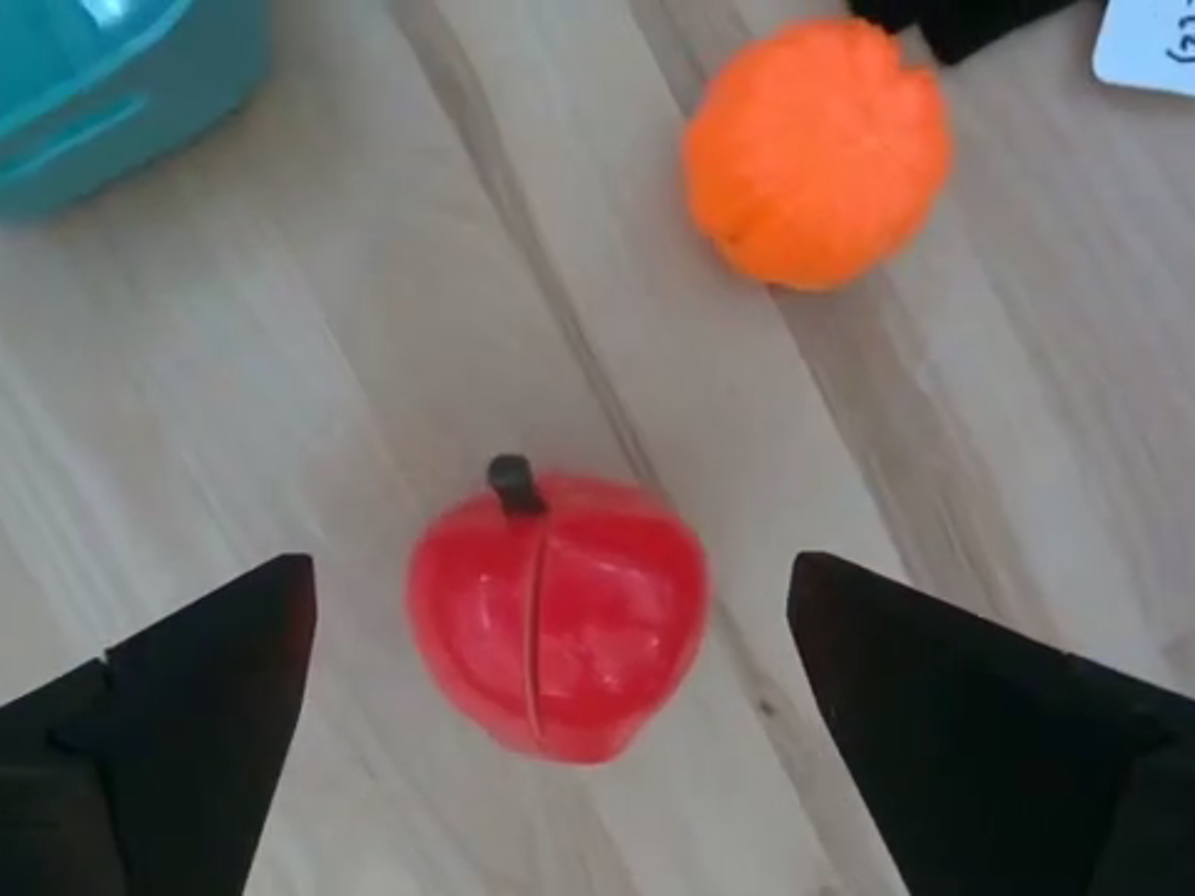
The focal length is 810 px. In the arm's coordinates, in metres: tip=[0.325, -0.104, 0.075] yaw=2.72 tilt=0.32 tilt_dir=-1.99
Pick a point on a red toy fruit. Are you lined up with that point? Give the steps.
Red toy fruit: pixel (561, 568)
Where the gripper would land: (544, 557)
Gap right in the image ≈ 0.003 m
Gap up in the image ≈ -0.002 m
Image right, in the arm's axes = (cos(yaw), sin(yaw)) = (cos(2.72), sin(2.72)) = (-0.912, 0.409)
Image up, in the arm's axes = (-sin(yaw), cos(yaw)) = (-0.409, -0.912)
Move = gap right × image right + gap up × image up = 0.003 × (-0.912, 0.409) + (-0.002) × (-0.409, -0.912) = (-0.002, 0.003) m
Target = tip + move = (0.325, -0.104) + (-0.002, 0.003) = (0.323, -0.101) m
Length of the move = √((-0.002)² + 0.003²) = 0.004 m
Lined up (within 0.02 m)? 0.004 < 0.02, so yes
